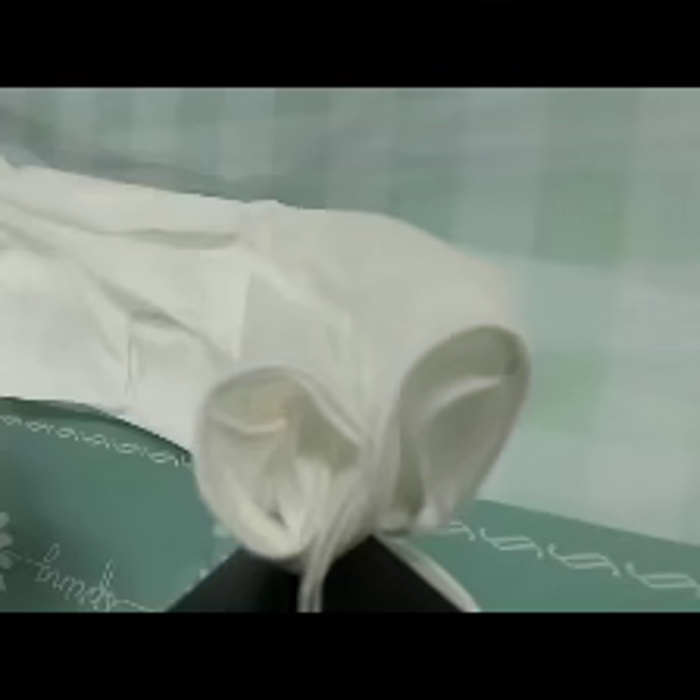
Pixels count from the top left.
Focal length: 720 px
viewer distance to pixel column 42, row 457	55.0 cm.
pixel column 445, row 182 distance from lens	34.7 cm.
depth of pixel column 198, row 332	44.0 cm.
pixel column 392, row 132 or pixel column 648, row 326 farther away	Pixel column 392, row 132.
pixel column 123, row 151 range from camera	47.1 cm.
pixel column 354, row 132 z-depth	37.2 cm.
